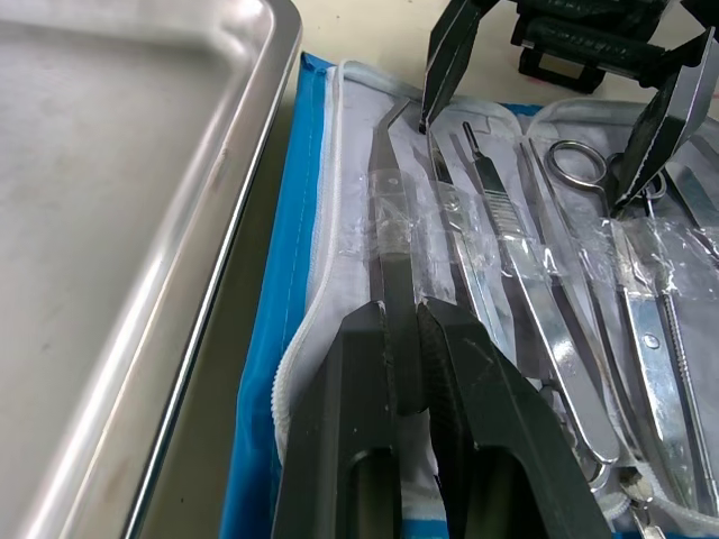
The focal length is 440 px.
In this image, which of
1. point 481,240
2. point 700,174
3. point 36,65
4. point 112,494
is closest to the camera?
point 112,494

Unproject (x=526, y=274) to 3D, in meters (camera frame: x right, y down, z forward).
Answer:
(0.045, 0.002, 0.119)

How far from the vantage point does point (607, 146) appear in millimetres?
167

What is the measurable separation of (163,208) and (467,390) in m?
0.120

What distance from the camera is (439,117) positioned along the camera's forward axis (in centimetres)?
16.8

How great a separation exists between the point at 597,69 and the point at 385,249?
153 millimetres

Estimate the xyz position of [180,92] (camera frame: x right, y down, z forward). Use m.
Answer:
(-0.077, -0.075, 0.186)

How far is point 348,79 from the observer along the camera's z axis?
167 mm

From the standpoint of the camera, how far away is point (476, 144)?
0.158m

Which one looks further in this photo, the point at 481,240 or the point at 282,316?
the point at 481,240

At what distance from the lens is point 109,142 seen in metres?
0.164

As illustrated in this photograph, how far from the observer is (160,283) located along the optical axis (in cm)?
12.3

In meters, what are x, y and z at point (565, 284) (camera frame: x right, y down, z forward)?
(0.056, 0.004, 0.119)

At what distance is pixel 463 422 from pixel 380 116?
0.125 m

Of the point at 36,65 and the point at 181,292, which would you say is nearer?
the point at 181,292

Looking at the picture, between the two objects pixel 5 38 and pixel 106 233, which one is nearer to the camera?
pixel 106 233

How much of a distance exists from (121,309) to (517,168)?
0.134 m

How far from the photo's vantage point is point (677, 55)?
0.165 metres

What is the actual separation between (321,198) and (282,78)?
0.059 m

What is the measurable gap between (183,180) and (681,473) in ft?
0.538

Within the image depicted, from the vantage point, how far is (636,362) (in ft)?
0.360

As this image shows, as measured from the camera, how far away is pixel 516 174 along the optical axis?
0.493 feet

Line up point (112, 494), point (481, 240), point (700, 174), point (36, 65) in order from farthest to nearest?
1. point (36, 65)
2. point (700, 174)
3. point (481, 240)
4. point (112, 494)
